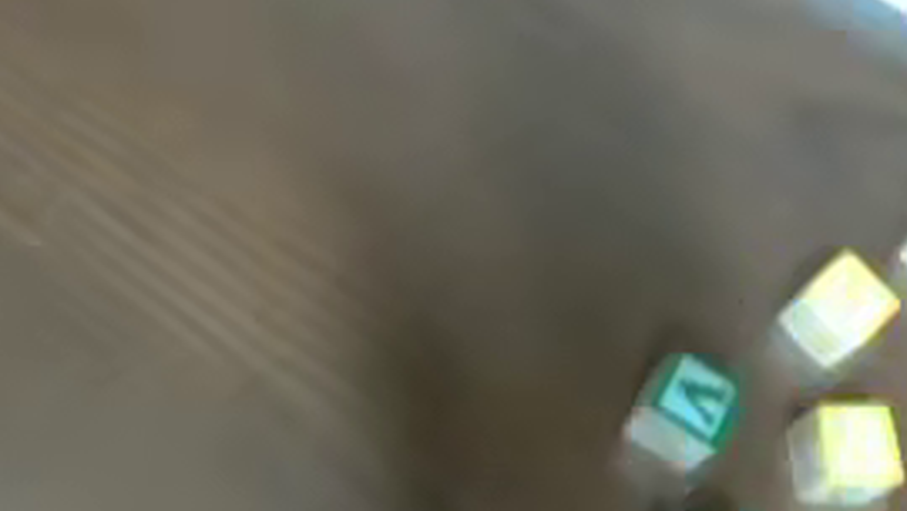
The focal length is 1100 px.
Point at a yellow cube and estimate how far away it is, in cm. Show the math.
Position in the image: (848, 304)
Edge pixels: (804, 346), (875, 275)
Size in the image = sqrt((875 - 804)^2 + (346 - 275)^2) = 100 px
Physical size: about 4.1 cm
Depth = focal length * physical size / size in the image = 1100 * 4.1 / 100 = 45.1 cm
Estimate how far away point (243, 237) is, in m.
0.43
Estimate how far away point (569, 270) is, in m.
0.46
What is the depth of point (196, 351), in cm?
40.8
